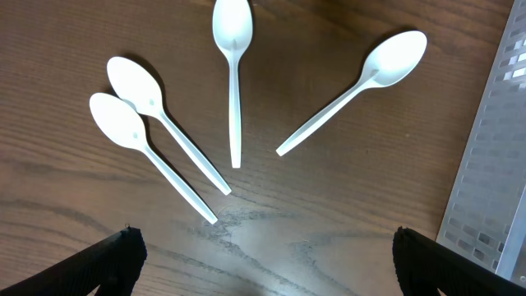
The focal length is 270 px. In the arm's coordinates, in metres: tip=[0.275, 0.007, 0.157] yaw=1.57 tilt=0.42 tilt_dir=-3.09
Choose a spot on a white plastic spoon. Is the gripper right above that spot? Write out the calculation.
White plastic spoon: at (233, 16)
Spot straight below the gripper: (268, 176)
Offset right in the picture ≈ -0.033 m
Offset up in the picture ≈ 0.150 m
Picture right, in the arm's axes = (cos(yaw), sin(yaw)) = (cos(1.57), sin(1.57)) = (0.001, 1.000)
Picture up, in the arm's axes = (-sin(yaw), cos(yaw)) = (-1.000, 0.001)
Move = offset right × picture right + offset up × picture up = -0.033 × (0.001, 1.000) + 0.150 × (-1.000, 0.001) = (-0.150, -0.033) m
Target = tip + move = (0.275, 0.007) + (-0.150, -0.033) = (0.125, -0.026) m
Distance to move = √((-0.150)² + (-0.033)²) = 0.154 m
Lined up (within 0.02 m)? 0.154 ≥ 0.02, so no
